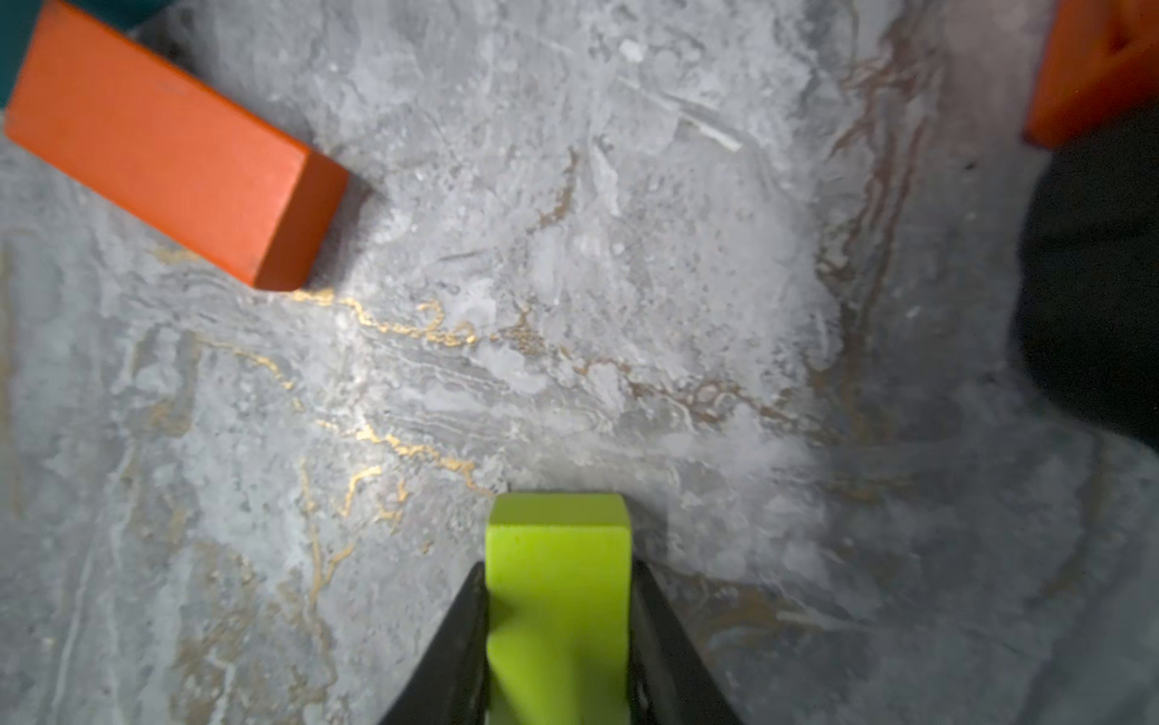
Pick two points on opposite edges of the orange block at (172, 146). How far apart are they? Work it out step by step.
Real span: about 2.8 cm
Edges: (132, 214), (209, 87)
Span in the image = sqrt((209 - 132)^2 + (214 - 87)^2) = 149 px
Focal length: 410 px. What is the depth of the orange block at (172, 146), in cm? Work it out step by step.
Distance from the camera = focal length * real span / span in the image = 410 * 2.8 / 149 = 7.7 cm
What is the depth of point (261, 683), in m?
0.103
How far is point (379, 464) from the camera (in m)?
0.095
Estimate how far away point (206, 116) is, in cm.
7.6
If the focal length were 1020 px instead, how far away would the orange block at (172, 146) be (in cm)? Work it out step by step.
Distance from the camera = focal length * real span / span in the image = 1020 * 2.8 / 149 = 19.2 cm
